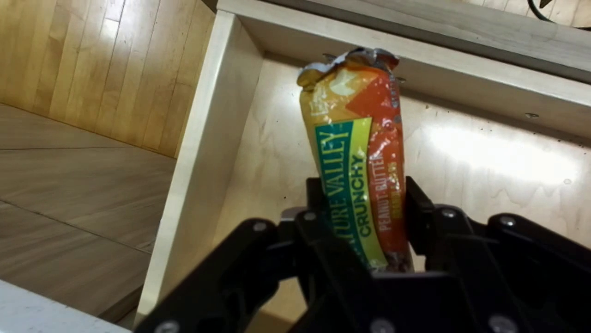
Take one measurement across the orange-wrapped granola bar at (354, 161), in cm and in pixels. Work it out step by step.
Real size ≈ 3.9 cm
Edge pixels: (316, 164), (403, 158)
Apparent size = √((403 - 316)² + (164 - 158)²) = 87 px
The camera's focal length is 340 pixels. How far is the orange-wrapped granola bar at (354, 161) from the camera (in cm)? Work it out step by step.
Distance = focal length × real size / apparent size = 340 × 3.9 / 87 = 15.2 cm
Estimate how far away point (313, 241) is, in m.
0.10
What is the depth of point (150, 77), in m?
1.07
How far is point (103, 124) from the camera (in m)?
1.10
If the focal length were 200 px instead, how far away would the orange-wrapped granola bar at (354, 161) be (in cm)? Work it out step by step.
Distance = focal length × real size / apparent size = 200 × 3.9 / 87 = 9.0 cm
